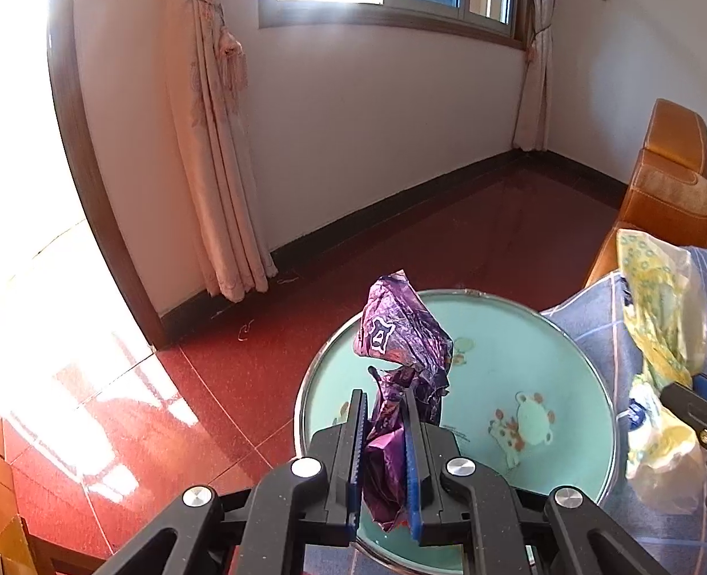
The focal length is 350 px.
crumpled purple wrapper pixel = x=401, y=338
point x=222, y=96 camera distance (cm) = 69.8
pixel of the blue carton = Not visible
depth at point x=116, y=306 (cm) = 113.1
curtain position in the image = x=221, y=167
